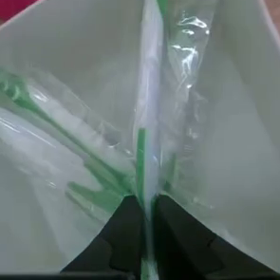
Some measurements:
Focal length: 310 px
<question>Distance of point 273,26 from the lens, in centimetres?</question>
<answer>about 14.9 centimetres</answer>
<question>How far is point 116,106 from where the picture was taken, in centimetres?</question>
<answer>about 16.2 centimetres</answer>
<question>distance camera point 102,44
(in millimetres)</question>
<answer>about 162 millimetres</answer>
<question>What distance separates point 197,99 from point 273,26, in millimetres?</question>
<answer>about 48 millimetres</answer>
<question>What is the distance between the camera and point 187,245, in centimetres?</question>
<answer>about 6.9 centimetres</answer>
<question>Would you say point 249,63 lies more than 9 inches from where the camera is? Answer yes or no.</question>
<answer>no</answer>
